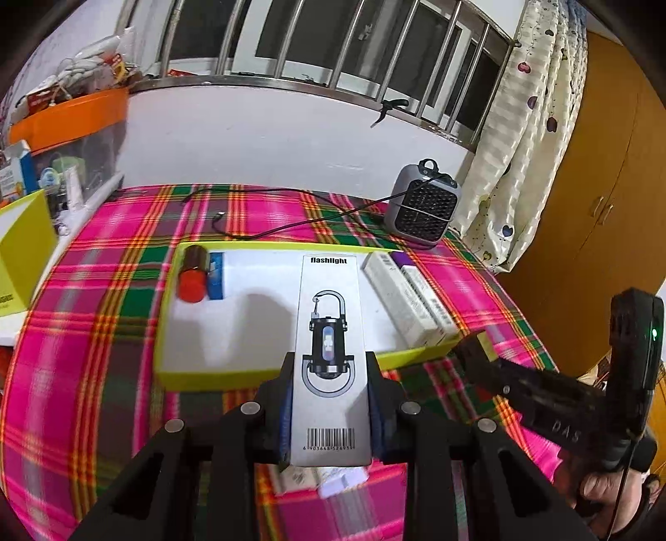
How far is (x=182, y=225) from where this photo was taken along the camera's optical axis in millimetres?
315

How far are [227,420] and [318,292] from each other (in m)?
0.074

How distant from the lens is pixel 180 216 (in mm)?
332

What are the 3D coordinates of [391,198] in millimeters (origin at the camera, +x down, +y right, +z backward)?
(-159, 105, -405)

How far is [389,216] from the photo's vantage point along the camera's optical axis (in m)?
0.416

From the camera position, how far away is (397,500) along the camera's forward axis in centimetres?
14.4

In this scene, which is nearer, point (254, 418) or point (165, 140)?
point (254, 418)

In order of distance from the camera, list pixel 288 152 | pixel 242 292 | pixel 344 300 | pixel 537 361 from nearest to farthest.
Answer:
pixel 344 300, pixel 242 292, pixel 537 361, pixel 288 152

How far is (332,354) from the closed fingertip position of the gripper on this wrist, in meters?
0.028

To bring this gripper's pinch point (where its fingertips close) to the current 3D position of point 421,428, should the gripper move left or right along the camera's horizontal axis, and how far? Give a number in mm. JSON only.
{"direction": "right", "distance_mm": 28}

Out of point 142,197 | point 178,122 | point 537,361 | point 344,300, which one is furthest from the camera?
point 178,122

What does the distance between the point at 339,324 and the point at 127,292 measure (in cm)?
24.2

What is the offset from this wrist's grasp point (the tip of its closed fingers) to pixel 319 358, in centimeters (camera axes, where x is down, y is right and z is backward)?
(-0.8, -0.4, 2.8)

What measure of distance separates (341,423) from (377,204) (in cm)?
51.3

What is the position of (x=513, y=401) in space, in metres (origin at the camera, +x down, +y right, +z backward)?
(0.075, 0.126, -0.130)

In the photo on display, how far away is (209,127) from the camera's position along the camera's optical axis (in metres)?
0.462

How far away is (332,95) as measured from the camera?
1.634ft

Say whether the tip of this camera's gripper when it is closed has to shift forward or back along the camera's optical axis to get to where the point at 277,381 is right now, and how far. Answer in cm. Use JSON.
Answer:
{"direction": "back", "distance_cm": 3.9}

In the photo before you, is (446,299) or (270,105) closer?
(446,299)

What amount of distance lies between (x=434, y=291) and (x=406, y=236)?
0.415 feet

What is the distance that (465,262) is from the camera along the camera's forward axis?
45.6 cm

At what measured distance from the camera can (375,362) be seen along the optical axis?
0.106m

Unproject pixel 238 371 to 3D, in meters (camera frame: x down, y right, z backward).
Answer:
(0.056, -0.064, -0.165)

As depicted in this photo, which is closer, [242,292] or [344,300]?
[344,300]

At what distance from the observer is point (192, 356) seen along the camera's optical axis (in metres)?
0.189

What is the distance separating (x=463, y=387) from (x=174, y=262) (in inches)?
12.87

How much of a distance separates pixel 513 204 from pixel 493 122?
29.3cm
